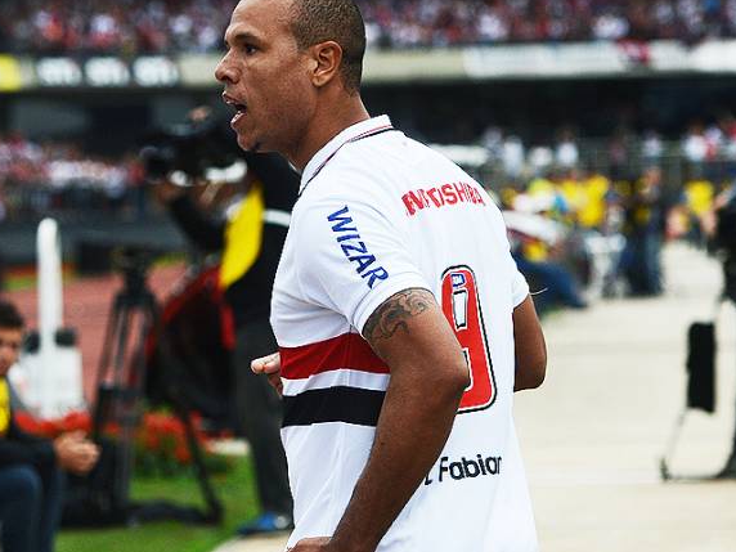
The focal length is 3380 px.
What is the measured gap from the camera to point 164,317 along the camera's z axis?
24.1 metres

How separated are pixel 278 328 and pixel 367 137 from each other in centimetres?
37

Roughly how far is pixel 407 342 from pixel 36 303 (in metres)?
53.5

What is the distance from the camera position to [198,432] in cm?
2363

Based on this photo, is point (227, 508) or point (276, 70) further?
point (227, 508)

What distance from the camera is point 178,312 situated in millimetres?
24151

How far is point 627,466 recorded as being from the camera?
852 inches

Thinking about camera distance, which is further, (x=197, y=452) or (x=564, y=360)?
(x=564, y=360)

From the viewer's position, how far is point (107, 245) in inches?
2827

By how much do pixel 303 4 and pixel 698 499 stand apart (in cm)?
1336

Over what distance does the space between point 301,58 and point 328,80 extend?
0.07 m

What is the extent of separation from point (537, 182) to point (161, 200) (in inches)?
1598

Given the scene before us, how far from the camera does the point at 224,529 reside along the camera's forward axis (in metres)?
18.7

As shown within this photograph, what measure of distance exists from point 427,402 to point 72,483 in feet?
46.4

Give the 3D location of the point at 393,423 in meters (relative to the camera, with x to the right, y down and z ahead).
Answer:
(0.04, 0.24, 5.39)

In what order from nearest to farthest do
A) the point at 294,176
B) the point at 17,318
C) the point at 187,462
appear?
the point at 17,318, the point at 294,176, the point at 187,462

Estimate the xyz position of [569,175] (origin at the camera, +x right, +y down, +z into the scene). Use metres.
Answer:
(4.13, -2.06, 69.35)

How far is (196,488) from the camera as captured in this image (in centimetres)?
2140

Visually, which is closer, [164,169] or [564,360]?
[164,169]

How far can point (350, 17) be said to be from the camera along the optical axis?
5.93 meters

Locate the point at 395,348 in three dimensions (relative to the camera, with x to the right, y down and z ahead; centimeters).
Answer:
(4, 12, 539)

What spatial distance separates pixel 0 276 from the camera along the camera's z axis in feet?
206

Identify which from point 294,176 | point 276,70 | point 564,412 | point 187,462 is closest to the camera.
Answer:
point 276,70
